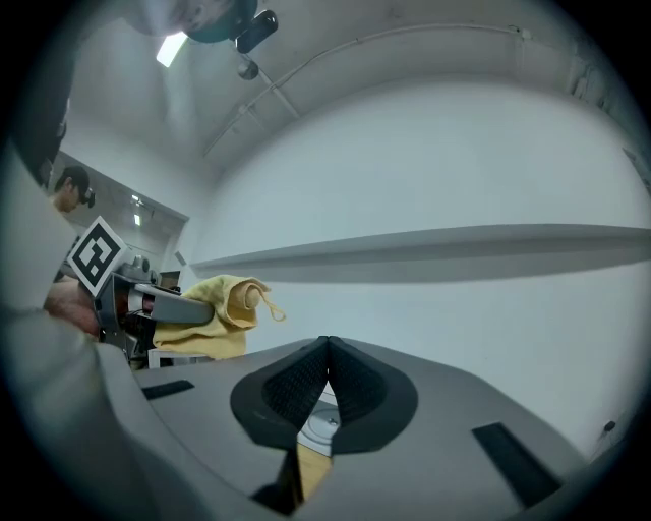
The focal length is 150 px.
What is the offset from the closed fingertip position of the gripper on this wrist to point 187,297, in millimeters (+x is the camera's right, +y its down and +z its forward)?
(-175, -2, 50)

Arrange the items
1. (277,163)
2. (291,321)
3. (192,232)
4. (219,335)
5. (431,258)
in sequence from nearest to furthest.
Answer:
(219,335) → (431,258) → (291,321) → (277,163) → (192,232)

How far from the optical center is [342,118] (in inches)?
37.30

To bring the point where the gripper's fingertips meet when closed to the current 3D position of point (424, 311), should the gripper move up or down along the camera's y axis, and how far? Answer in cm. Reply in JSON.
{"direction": "down", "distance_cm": 15.6}

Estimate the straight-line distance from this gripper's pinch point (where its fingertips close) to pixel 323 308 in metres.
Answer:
0.65

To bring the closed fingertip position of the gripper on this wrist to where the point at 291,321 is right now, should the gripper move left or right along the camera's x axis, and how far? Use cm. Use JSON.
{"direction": "left", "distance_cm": 18.9}

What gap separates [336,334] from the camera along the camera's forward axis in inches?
26.14

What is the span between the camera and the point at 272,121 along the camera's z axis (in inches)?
56.92

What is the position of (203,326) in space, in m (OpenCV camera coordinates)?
(-0.157, 0.086, 0.156)

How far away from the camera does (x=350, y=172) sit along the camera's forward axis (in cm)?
71.6

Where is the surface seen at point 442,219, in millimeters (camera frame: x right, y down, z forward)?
(401, -136, 451)

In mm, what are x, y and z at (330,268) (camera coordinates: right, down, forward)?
(15, 50, 786)

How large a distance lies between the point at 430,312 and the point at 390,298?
0.17 meters

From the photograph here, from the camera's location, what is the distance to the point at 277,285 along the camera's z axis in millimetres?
925

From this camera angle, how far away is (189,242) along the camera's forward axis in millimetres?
1678

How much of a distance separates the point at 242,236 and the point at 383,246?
94.1 cm

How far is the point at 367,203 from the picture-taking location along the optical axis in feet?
2.01

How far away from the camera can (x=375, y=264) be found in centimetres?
68.0

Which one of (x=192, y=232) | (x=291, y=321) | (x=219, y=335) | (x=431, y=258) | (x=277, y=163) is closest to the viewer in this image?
(x=219, y=335)

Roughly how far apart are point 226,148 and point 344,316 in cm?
268.3

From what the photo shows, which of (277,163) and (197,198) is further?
(197,198)

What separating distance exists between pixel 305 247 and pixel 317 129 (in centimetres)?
105.0

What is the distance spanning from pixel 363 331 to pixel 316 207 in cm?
61.9

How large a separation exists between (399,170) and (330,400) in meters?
0.86

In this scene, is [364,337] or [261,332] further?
[261,332]

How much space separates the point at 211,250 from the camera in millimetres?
1277

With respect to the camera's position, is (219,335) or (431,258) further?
(431,258)
